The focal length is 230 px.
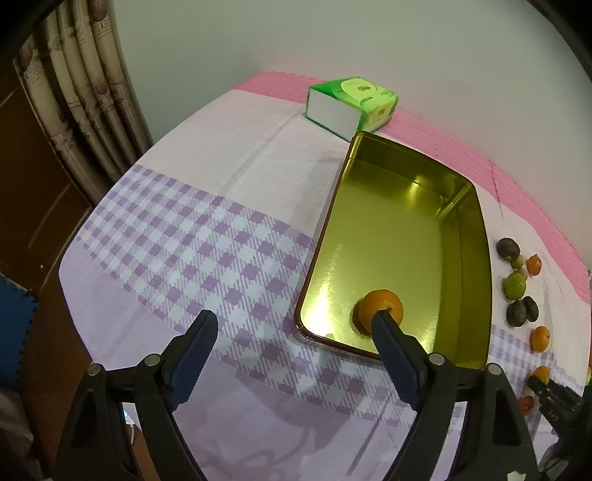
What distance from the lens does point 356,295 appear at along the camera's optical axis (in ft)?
0.65

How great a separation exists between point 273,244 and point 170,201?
13.6 centimetres

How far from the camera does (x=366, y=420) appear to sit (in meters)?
0.15

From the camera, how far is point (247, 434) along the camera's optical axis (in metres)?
0.14

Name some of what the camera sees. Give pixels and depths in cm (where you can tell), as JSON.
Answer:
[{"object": "curtain", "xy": [74, 93]}, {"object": "gold-lined tin", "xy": [418, 237], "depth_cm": 23.2}, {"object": "green tissue pack", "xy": [352, 104], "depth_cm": 25.1}, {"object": "checked cloth", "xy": [185, 237], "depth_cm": 21.2}]

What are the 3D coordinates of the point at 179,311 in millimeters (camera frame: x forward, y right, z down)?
(180, -102, 53)

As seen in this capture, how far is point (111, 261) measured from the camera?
7.61 inches

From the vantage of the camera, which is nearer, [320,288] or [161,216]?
[320,288]

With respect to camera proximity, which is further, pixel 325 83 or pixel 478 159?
pixel 478 159

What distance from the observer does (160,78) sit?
0.53 meters

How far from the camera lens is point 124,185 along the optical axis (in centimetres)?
23.9

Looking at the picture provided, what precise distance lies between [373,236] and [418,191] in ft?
0.36

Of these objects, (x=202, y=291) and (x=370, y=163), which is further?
(x=370, y=163)

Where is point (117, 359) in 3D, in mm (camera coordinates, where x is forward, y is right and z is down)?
(151, -169, 103)

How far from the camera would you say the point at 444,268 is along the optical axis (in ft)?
0.71

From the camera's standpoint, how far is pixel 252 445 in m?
0.14

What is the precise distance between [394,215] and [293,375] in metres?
0.20

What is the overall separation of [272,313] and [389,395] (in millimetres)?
130
